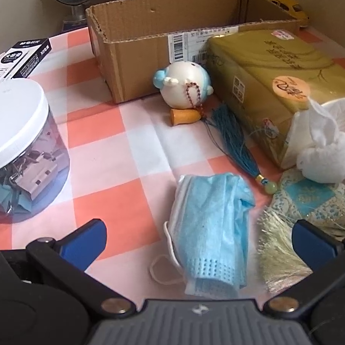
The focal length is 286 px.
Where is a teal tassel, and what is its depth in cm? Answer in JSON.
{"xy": [233, 139], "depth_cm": 24.3}
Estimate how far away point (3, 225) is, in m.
0.18
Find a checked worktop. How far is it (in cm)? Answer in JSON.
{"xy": [127, 143], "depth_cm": 24.3}
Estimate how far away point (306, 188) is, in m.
0.19
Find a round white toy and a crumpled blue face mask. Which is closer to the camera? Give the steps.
Round white toy: pixel (184, 85), depth ≈ 23.8 cm
Crumpled blue face mask: pixel (214, 226), depth ≈ 14.8 cm
Compare the depths: 14.8 < 23.8
Answer: crumpled blue face mask
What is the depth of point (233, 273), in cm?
13.5
